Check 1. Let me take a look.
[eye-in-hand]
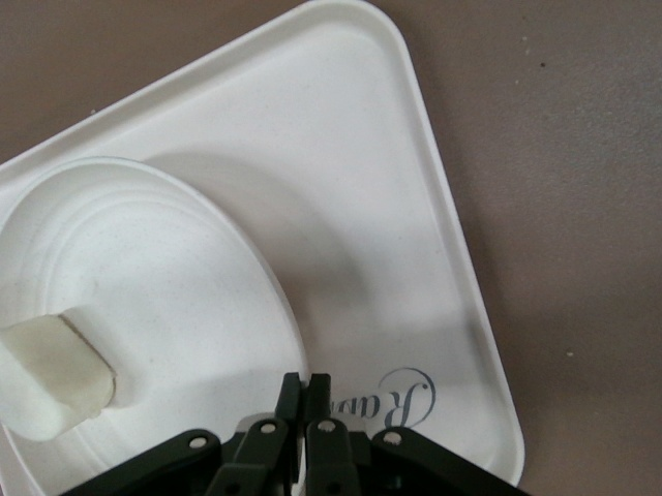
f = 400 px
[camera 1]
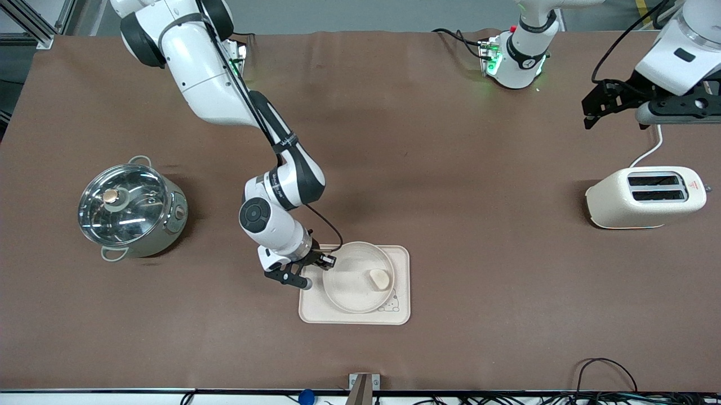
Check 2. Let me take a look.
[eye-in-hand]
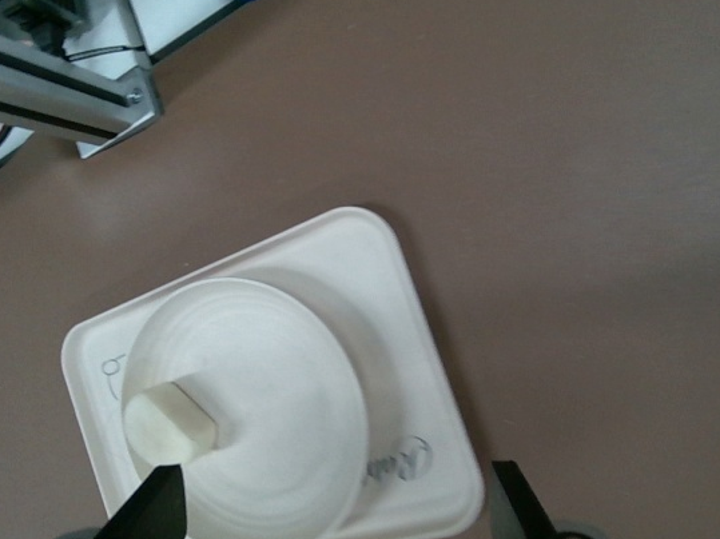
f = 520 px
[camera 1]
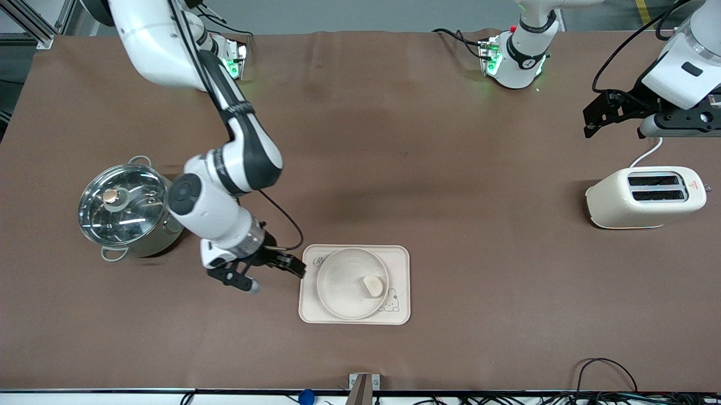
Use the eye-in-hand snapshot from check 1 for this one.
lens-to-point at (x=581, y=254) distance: 0.152 metres
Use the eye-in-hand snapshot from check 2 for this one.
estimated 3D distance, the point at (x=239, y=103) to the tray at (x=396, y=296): 0.180 metres
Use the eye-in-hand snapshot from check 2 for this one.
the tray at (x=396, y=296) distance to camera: 0.333 metres
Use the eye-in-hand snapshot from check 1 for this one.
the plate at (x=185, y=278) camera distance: 0.180 metres
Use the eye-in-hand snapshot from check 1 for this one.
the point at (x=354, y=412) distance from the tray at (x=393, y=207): 0.096 metres
